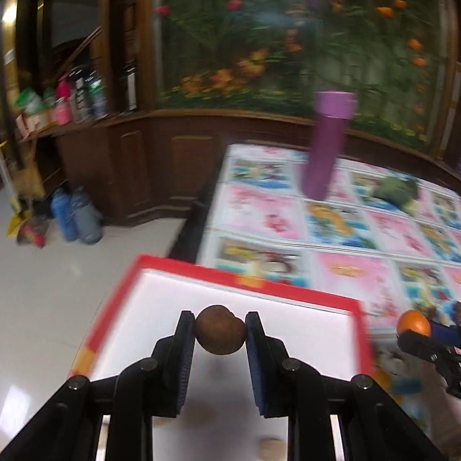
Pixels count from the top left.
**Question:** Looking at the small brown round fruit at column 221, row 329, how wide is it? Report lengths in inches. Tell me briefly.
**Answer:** 1.1 in or so.

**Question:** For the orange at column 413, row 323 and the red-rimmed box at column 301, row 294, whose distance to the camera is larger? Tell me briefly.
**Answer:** Looks like the red-rimmed box.

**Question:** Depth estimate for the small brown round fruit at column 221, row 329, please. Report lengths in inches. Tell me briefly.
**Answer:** The depth is 4.4 in.

